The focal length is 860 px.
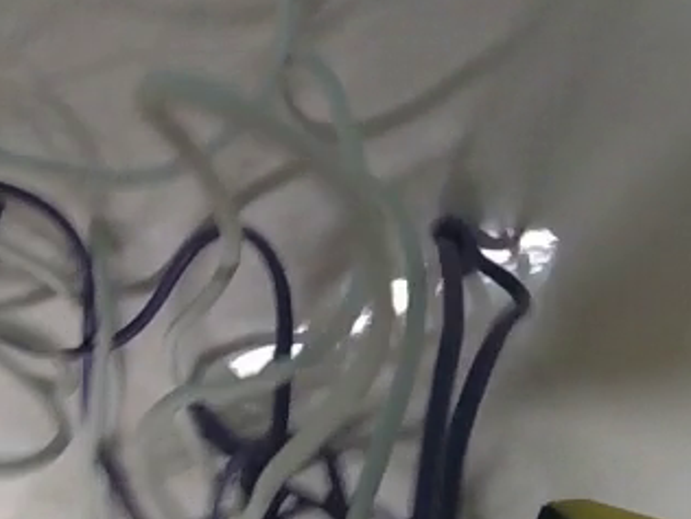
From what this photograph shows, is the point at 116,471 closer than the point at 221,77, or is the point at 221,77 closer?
the point at 221,77

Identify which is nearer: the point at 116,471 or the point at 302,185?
the point at 302,185

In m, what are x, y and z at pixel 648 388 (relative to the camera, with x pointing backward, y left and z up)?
(-0.106, -0.035, -0.015)

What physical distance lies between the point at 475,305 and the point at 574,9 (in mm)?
36

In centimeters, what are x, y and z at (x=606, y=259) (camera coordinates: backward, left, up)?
(-9.8, -2.8, 0.0)

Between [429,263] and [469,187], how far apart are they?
11mm

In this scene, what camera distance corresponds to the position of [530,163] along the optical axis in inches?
3.69

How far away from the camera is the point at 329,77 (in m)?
0.092

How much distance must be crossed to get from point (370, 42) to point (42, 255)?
2.12 inches

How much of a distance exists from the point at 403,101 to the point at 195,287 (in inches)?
1.47

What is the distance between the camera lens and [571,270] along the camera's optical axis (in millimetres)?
100

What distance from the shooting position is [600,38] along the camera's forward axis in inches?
3.38

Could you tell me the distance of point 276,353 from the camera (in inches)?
4.48

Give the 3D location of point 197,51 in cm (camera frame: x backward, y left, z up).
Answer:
(-9.4, 1.6, 2.3)

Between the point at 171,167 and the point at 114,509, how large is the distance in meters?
0.064

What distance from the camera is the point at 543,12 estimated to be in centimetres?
8.5

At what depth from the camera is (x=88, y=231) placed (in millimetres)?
109

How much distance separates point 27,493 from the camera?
0.140 metres

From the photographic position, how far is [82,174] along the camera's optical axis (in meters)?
0.105

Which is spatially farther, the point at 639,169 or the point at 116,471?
the point at 116,471

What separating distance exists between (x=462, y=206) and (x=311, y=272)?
20mm
